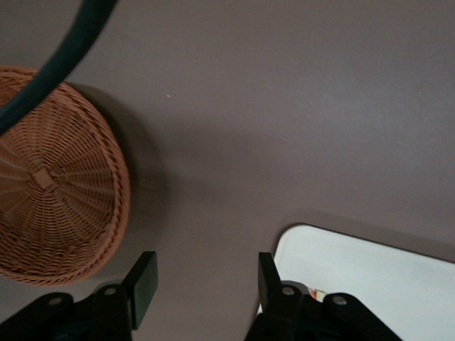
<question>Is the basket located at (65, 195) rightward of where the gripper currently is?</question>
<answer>No</answer>
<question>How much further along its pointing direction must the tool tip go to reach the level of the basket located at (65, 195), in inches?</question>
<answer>About 9.1 inches along the axis.</answer>
